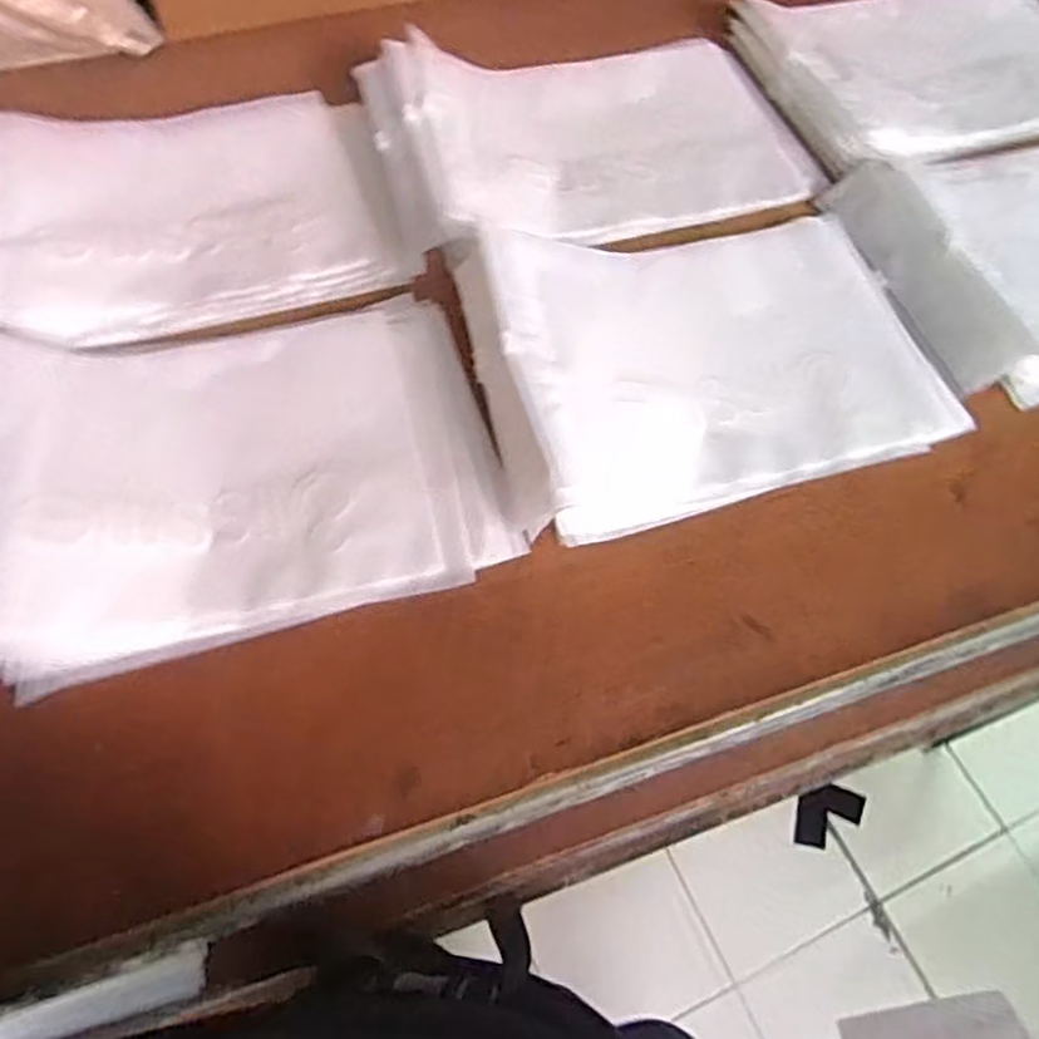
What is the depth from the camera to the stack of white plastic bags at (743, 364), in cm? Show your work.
Edges: (517, 520), (962, 403)
Real size parallel to the image plane ~ 25.8 cm
Size in the image = sqrt((962 - 517)**2 + (520 - 403)**2) = 460 px
Focal length ~ 810 px
Distance = focal length * real size / size in the image = 810 * 25.8 / 460 = 45.4 cm
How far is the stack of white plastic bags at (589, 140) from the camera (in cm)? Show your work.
Edges: (375, 147), (793, 134)
Real size parallel to the image plane ~ 27.8 cm
Size in the image = sqrt((793 - 375)**2 + (147 - 134)**2) = 418 px
Distance = focal length * real size / size in the image = 810 * 27.8 / 418 = 53.9 cm
